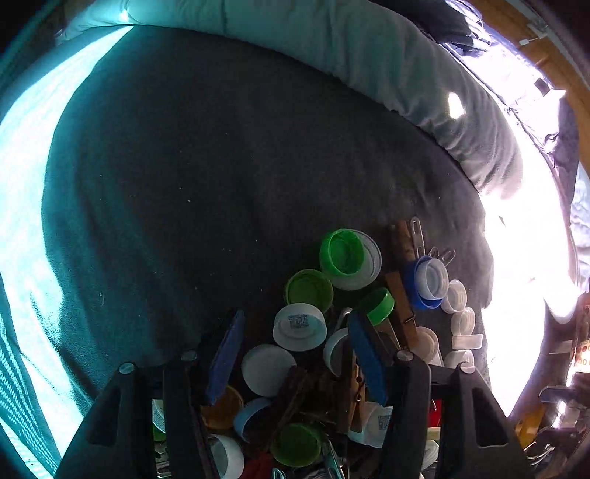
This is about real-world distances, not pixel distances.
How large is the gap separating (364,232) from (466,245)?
0.143 m

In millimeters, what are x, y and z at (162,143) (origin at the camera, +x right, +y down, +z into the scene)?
(-110, -91, 148)

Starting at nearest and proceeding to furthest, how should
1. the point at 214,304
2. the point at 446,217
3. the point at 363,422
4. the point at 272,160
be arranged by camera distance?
1. the point at 363,422
2. the point at 214,304
3. the point at 272,160
4. the point at 446,217

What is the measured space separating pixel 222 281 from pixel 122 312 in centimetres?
7.6

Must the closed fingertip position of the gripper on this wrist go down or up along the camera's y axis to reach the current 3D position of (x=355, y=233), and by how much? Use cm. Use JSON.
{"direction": "up", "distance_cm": 4.8}

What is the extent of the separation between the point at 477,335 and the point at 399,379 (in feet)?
0.521

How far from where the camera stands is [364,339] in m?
0.090

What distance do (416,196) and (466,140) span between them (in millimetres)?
107

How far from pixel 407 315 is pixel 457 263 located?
0.337 ft

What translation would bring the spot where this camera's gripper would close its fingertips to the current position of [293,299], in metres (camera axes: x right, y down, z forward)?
(-0.001, -0.006, 0.010)

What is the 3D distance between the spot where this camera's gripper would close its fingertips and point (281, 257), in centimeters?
4.0

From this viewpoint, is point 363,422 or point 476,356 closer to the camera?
point 363,422

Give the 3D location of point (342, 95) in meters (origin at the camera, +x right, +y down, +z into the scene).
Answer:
(0.055, -0.185, 0.212)

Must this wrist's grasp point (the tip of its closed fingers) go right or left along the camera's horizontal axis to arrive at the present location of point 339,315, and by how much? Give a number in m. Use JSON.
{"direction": "right", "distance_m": 0.030}

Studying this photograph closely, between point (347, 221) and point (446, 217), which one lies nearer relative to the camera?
point (347, 221)

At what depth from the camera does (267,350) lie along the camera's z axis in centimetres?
12.1

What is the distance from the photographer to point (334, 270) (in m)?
0.143

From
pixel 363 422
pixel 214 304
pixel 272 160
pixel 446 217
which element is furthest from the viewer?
pixel 446 217

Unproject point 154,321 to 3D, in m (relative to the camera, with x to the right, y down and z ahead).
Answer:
(-0.090, 0.044, 0.121)

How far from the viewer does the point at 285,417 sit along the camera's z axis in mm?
97

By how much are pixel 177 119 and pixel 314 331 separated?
0.675ft

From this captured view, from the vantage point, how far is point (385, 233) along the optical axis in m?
0.178

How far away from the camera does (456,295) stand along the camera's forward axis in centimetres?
17.4

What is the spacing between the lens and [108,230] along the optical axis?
0.406ft

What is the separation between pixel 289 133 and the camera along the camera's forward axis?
0.180m

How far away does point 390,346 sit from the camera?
0.271 feet

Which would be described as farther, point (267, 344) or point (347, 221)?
point (347, 221)
